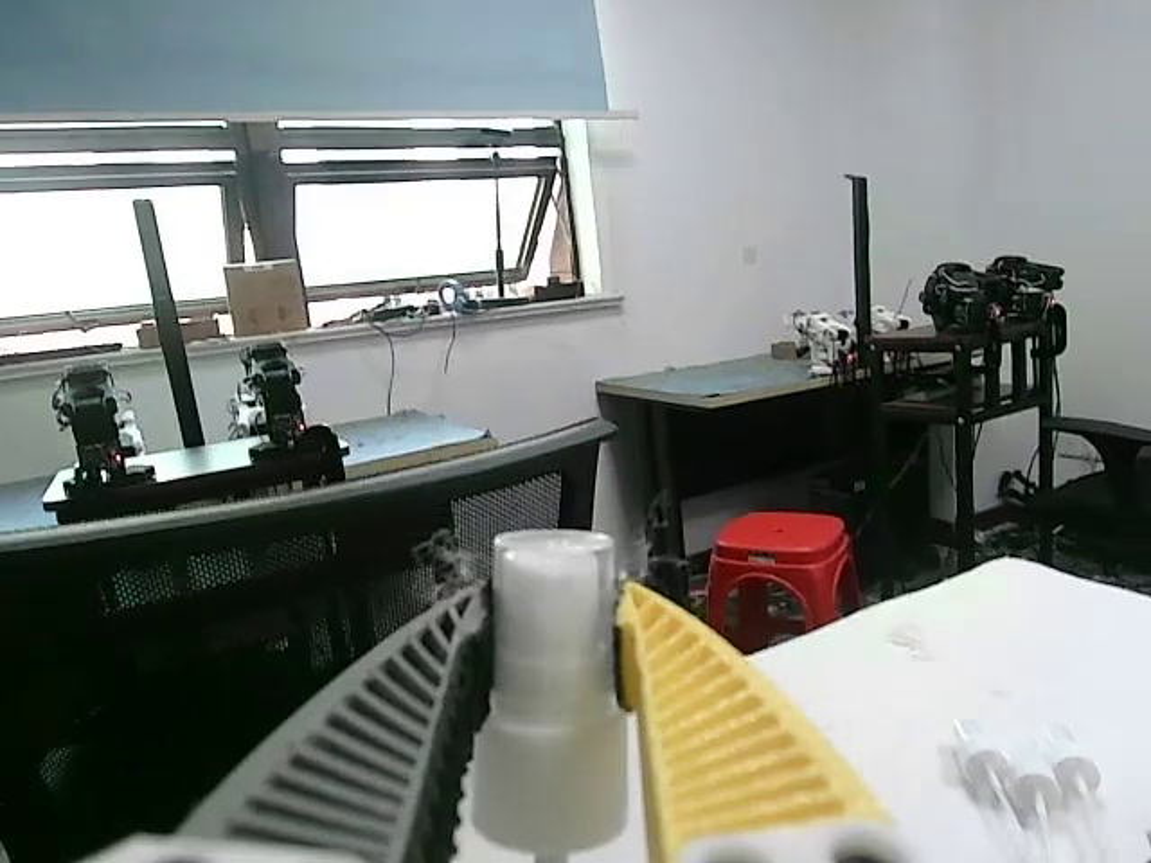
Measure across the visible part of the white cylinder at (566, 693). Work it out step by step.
True span: about 1.8 cm
Edge pixels: (491, 693), (614, 693)
Apparent span = 614 - 491 = 123 px
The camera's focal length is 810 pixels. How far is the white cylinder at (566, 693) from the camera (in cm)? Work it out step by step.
Distance from the camera = focal length * true span / apparent span = 810 * 1.8 / 123 = 11.9 cm
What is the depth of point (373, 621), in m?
0.573
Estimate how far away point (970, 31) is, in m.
2.387
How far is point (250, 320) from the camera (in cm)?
180.4
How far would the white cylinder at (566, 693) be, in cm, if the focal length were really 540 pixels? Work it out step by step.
Distance from the camera = focal length * true span / apparent span = 540 * 1.8 / 123 = 7.9 cm
